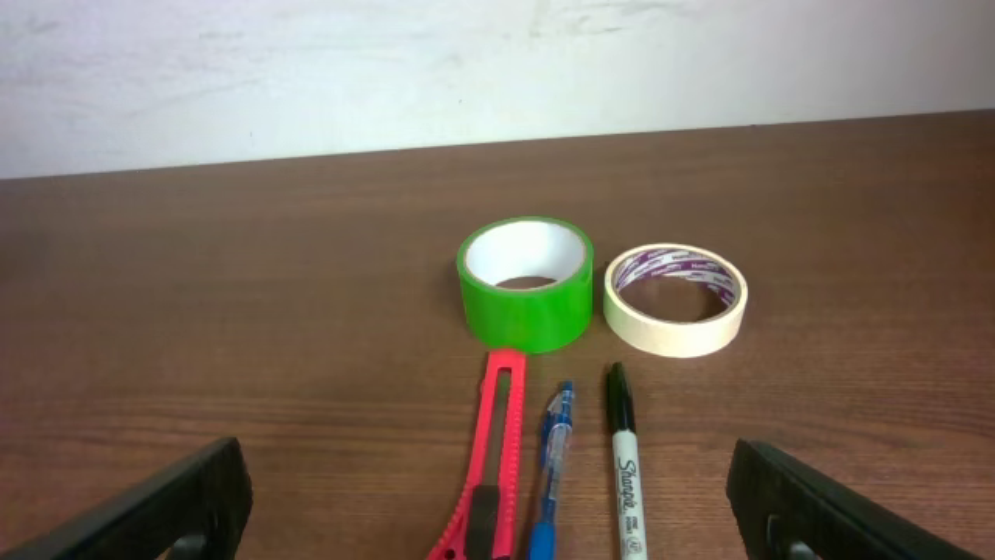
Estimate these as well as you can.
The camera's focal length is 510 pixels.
(1) Which way should the tan tape roll slide to get closer to the centre of the photo, right or left? Return JSON.
Solution: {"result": "left"}
(2) From which side should air be blown at the tan tape roll to move it toward the photo's middle, left or right? Return JSON.
Solution: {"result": "right"}
